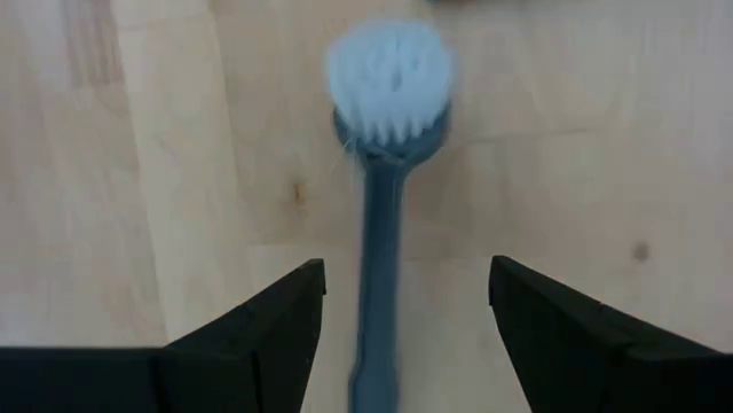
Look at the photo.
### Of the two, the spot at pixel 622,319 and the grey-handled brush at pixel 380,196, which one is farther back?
the grey-handled brush at pixel 380,196

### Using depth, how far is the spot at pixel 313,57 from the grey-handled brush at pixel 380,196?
approx. 6 centimeters

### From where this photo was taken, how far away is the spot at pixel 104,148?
approx. 17 centimeters

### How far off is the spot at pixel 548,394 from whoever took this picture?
approx. 8 centimeters

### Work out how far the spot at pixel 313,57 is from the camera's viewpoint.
approx. 15 centimeters

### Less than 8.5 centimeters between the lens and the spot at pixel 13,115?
no

